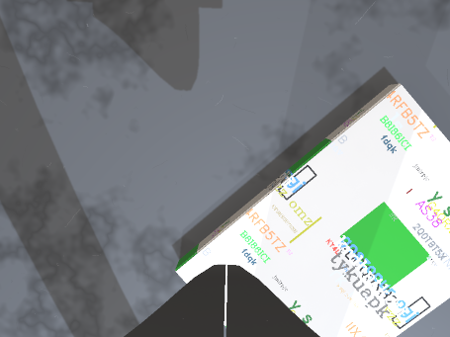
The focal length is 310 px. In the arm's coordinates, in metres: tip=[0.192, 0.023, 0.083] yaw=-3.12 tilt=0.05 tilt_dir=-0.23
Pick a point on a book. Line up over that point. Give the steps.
Book: pixel (367, 228)
Going straight down, the gripper lands at: (234, 200)
Offset right in the image ≈ 0.089 m
Offset up in the image ≈ -0.011 m
Image right, in the arm's axes = (cos(yaw), sin(yaw)) = (cos(-3.12), sin(-3.12)) = (-1.000, -0.022)
Image up, in the arm's axes = (-sin(yaw), cos(yaw)) = (0.022, -1.000)
Move = offset right × image right + offset up × image up = 0.089 × (-1.000, -0.022) + (-0.011) × (0.022, -1.000) = (-0.089, 0.009) m
New position = tip + move = (0.192, 0.023) + (-0.089, 0.009) = (0.103, 0.032) m
Distance to move = √((-0.089)² + 0.009²) = 0.089 m
Lined up before the move (within 0.02 m)? 0.089 ≥ 0.02, so no
